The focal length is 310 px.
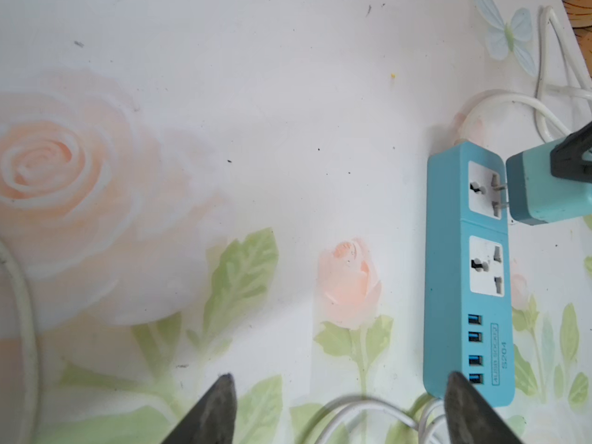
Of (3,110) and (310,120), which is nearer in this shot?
(3,110)

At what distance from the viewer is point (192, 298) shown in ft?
0.523

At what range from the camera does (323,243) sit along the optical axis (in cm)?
18.7

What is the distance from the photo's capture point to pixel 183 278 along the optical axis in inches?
6.28

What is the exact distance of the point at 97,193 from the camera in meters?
0.154

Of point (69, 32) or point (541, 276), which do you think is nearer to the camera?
point (69, 32)

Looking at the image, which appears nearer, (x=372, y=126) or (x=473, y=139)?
(x=372, y=126)

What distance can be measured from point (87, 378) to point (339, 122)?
17.6 centimetres

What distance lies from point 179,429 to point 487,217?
0.669 ft

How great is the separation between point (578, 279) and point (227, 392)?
1.178 feet

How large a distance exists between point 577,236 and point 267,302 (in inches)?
13.26

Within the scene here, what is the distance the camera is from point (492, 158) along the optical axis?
21.0 cm

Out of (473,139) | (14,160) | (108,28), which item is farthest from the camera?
(473,139)

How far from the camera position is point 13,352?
13.7 cm

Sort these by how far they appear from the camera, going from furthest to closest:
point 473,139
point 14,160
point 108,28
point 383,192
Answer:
point 473,139
point 383,192
point 108,28
point 14,160

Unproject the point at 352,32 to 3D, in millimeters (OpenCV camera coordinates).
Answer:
(42, -129, 223)

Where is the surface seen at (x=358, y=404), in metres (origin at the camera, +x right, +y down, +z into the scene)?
(0.036, 0.096, 0.175)

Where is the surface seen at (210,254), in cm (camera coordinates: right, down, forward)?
(-4.0, 1.5, 16.6)

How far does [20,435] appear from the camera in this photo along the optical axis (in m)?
0.133

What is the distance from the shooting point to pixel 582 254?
0.951ft

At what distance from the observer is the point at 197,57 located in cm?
18.0

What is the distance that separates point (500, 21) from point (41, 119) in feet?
1.289
